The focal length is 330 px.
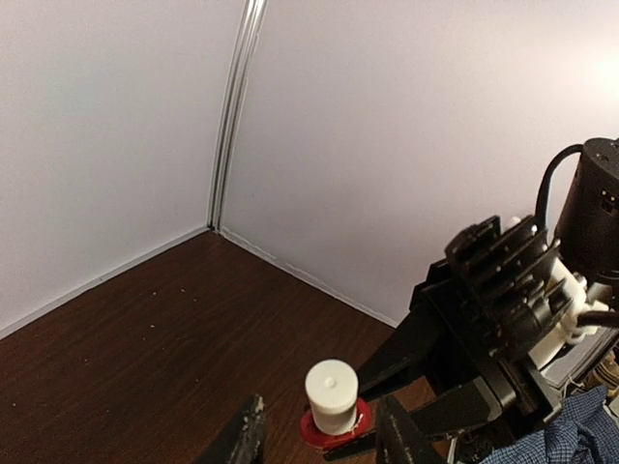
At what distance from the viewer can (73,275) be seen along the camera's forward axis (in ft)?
1.67

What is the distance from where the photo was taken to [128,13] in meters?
0.39

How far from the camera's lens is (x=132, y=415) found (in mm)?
362

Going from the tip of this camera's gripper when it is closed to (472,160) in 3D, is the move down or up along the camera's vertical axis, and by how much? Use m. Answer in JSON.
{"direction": "up", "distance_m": 0.202}

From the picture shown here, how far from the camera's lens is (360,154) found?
0.64 m

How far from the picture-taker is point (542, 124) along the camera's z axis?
0.46 meters

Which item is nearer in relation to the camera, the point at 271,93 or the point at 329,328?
the point at 329,328

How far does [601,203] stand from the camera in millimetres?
116

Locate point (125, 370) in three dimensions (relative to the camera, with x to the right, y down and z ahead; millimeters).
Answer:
(-299, 199, 417)

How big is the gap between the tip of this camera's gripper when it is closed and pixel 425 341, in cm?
6.6

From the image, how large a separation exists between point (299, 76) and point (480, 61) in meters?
0.37

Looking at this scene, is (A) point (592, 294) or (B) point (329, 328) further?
(B) point (329, 328)

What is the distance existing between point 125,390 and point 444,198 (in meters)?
0.64

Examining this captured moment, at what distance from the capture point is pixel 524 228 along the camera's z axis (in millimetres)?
73

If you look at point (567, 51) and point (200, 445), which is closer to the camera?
point (200, 445)

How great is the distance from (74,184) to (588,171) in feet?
2.14

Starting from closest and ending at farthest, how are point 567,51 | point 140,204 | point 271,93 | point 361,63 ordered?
point 567,51 < point 361,63 < point 140,204 < point 271,93

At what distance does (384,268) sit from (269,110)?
1.443 feet

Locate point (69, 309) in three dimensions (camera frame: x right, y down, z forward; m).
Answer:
(-0.456, 0.124, 0.468)

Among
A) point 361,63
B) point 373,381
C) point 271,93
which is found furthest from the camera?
point 271,93

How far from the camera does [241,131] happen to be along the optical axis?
2.477ft

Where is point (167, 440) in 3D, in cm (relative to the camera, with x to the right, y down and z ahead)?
(-20.2, 26.7, 35.0)

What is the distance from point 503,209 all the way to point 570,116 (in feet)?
0.72

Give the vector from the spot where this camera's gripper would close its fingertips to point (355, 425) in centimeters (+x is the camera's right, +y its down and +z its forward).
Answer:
(1.4, 2.4, 2.8)

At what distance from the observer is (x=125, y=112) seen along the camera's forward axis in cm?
49.1

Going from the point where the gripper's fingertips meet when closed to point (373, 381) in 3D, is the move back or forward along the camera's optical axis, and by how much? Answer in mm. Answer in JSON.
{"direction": "forward", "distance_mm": 43}

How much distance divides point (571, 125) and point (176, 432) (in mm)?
799
